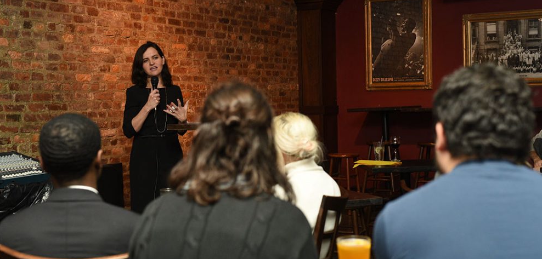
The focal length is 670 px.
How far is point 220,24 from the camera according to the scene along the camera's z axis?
24.0ft

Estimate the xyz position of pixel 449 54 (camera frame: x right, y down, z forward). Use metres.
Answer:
(2.18, -0.92, 8.23)

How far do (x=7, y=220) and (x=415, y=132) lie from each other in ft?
23.3

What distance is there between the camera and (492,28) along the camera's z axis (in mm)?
7952

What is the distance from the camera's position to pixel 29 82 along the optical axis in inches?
203

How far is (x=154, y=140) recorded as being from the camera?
4577mm

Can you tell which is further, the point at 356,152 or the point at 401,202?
the point at 356,152

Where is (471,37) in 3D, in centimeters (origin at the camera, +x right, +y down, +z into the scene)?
(241, -111, 808)

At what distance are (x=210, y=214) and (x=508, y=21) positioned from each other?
7.26 meters

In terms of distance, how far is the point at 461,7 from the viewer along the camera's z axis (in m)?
8.15

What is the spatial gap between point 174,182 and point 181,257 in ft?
0.54

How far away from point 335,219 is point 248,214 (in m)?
1.44

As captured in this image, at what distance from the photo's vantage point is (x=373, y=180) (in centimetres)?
811

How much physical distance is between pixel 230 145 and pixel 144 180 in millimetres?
3267

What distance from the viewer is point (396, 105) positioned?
8580mm

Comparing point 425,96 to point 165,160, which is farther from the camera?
point 425,96

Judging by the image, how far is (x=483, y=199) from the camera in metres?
1.26

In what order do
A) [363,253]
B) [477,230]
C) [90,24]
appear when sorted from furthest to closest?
[90,24] > [363,253] > [477,230]

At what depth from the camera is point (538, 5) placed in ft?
25.5

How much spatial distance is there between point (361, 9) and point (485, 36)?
159 cm

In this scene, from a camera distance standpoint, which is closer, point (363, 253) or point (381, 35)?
point (363, 253)

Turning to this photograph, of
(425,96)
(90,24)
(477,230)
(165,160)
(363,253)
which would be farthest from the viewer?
(425,96)

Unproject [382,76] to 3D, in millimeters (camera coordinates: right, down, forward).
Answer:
(1428, -674, 8587)
